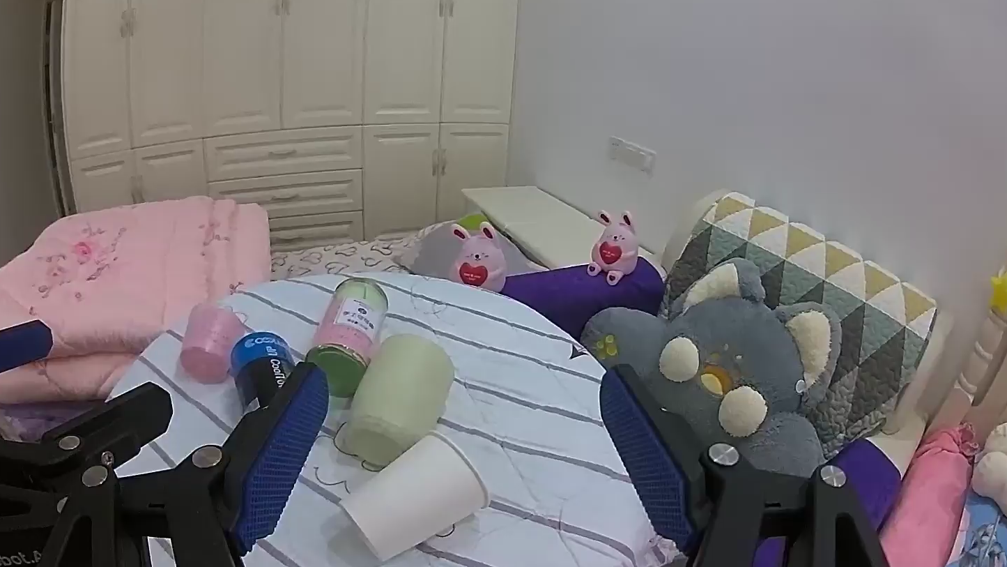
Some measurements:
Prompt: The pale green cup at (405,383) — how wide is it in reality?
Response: I'd put it at 0.073 m.

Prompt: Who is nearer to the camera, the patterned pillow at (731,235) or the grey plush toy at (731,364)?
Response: The grey plush toy, by the look of it.

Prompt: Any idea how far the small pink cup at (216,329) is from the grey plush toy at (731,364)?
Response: I get 0.828 m.

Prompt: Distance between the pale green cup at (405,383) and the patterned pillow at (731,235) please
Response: It comes to 0.889 m.

